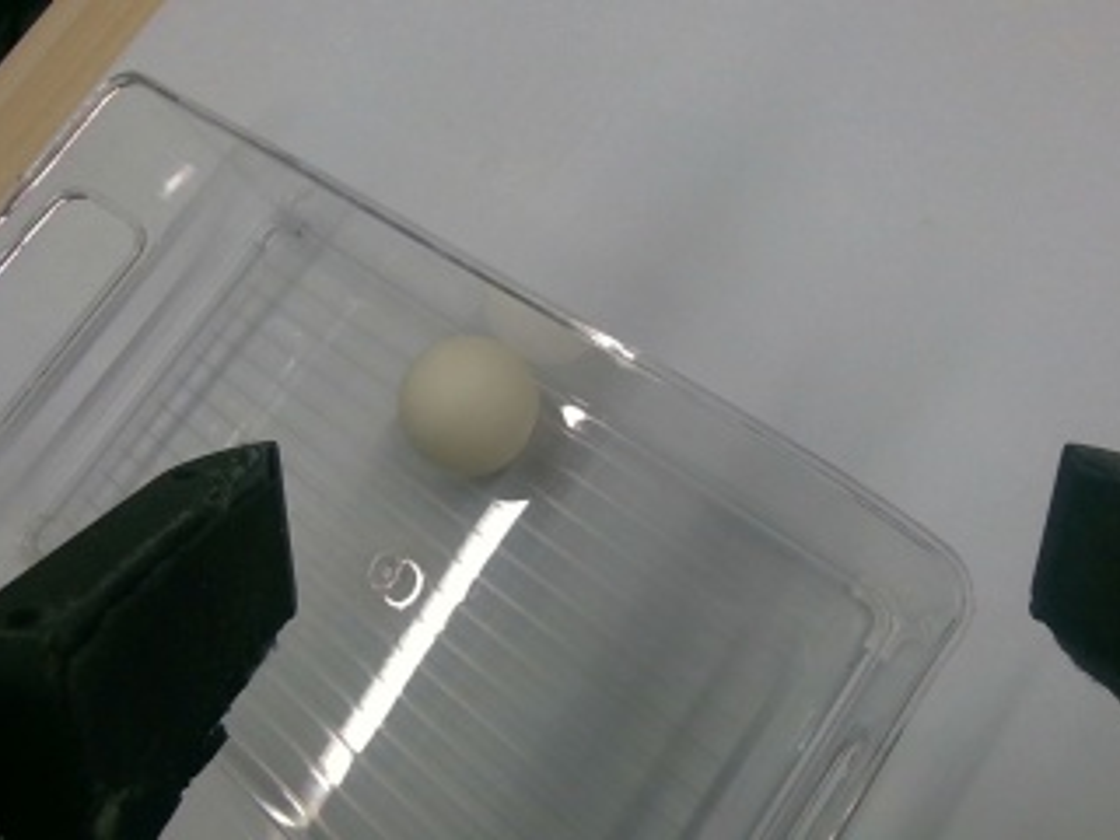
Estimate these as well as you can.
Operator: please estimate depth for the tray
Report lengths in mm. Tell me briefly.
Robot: 220 mm or so.
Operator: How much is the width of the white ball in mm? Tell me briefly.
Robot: Around 41 mm, I'd say.
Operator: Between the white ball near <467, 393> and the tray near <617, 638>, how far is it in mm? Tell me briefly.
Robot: Around 84 mm.
